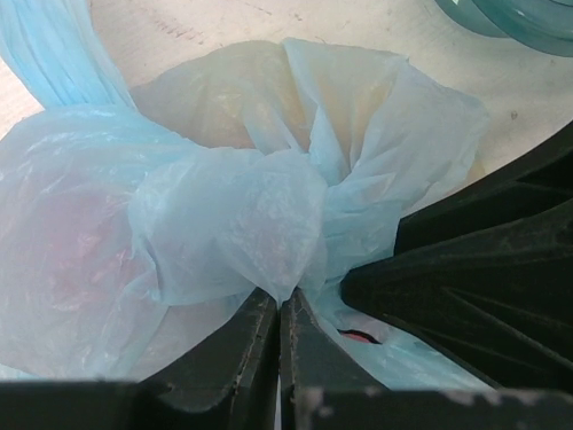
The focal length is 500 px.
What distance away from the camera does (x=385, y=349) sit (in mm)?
173

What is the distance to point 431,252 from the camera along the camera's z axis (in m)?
0.147

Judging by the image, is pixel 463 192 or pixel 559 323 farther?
pixel 463 192

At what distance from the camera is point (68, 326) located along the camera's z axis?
6.78 inches

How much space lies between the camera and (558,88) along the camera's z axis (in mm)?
318

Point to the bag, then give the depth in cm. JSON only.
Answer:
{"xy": [159, 221], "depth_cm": 15.9}

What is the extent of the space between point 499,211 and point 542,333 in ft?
0.126

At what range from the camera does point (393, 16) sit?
1.000ft

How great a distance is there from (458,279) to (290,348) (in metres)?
0.068

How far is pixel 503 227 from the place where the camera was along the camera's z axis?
0.133m

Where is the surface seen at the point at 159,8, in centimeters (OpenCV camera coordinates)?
(-7.2, -11.7, 28.8)

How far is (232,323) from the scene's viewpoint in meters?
0.108

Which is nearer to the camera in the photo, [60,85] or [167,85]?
[60,85]

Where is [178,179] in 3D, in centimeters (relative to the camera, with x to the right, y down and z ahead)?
(-3.4, -1.1, 16.0)

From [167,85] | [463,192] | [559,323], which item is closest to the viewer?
[559,323]

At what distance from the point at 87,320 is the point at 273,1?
21.3 cm

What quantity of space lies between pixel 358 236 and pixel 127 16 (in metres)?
0.201

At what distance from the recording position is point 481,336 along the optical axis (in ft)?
0.480
